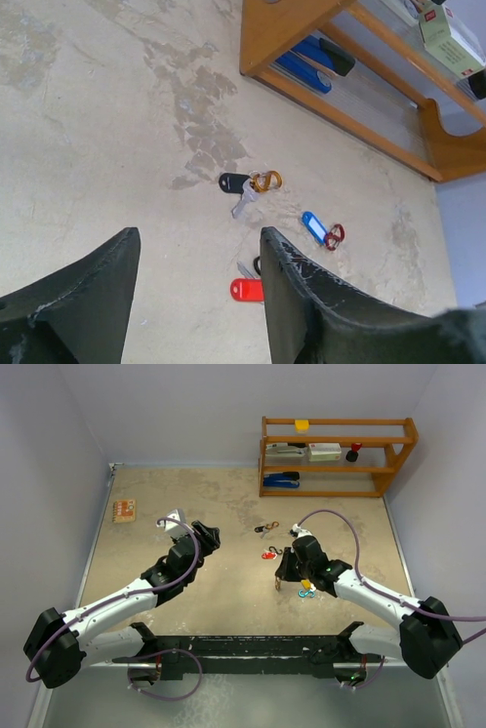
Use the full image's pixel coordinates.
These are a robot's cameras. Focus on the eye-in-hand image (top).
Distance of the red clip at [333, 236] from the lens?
50.2 cm
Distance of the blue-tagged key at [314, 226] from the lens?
48.5 cm
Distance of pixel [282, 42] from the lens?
42.8 cm
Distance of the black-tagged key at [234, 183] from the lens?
41.8 cm
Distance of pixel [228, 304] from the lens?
37.3 cm
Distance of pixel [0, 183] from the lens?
27.1 cm
